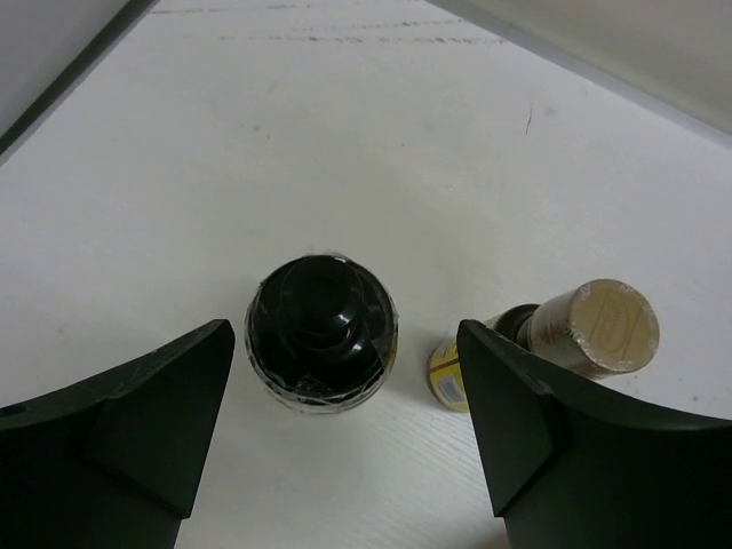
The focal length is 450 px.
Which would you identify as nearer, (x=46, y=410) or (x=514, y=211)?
(x=46, y=410)

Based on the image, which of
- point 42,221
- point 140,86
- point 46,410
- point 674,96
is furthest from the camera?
point 674,96

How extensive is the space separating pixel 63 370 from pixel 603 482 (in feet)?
0.919

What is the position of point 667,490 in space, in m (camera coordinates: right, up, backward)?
(0.037, -0.025, -0.052)

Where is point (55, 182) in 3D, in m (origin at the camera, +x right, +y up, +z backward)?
(-0.196, 0.064, -0.285)

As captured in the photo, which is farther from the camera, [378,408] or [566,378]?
[378,408]

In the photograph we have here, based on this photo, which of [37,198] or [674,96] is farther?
[674,96]

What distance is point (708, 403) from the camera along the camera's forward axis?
0.278 meters

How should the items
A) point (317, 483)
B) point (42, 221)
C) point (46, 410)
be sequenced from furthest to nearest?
point (42, 221)
point (317, 483)
point (46, 410)

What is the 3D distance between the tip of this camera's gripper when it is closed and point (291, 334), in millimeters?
18

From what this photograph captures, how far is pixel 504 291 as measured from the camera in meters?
0.289

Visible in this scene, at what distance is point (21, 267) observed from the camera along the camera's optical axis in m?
0.268

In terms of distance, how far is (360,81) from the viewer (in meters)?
0.329

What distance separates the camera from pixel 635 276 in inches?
11.80

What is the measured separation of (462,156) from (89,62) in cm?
29.2

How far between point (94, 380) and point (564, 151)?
1.090 ft

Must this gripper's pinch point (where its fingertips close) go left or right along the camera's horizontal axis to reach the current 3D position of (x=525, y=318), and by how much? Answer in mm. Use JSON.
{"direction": "right", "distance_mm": 67}

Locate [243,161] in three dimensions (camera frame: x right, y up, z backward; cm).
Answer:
(-7.7, 8.0, -30.1)

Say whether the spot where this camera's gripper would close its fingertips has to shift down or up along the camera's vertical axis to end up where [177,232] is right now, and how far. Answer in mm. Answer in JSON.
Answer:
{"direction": "up", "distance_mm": 47}

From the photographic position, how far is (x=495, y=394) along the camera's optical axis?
10.9cm

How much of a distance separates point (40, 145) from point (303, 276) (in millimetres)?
265

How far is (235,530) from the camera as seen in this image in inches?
9.29

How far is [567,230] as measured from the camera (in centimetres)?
30.6

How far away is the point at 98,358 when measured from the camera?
256mm

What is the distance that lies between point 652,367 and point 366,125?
24.9 centimetres

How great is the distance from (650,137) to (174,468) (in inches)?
15.15

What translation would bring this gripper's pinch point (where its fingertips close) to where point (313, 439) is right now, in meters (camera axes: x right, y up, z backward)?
(-0.020, -0.074, -0.103)
